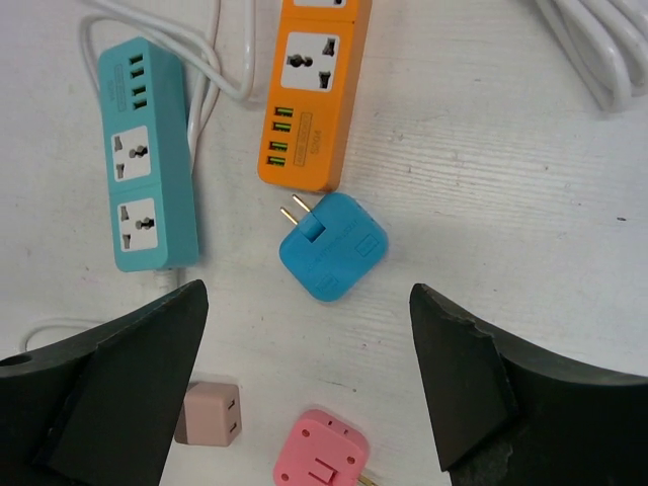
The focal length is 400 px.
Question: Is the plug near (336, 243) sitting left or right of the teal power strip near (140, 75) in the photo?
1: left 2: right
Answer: 2

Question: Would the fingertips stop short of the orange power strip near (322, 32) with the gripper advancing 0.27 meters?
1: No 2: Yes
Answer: 1

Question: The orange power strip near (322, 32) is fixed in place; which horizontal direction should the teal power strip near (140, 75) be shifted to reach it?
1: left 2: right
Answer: 2

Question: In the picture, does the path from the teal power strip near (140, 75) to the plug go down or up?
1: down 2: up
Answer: 1

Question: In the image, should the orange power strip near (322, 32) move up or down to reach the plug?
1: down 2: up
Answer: 1

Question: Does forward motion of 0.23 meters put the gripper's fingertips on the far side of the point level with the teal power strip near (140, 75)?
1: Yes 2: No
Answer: 1

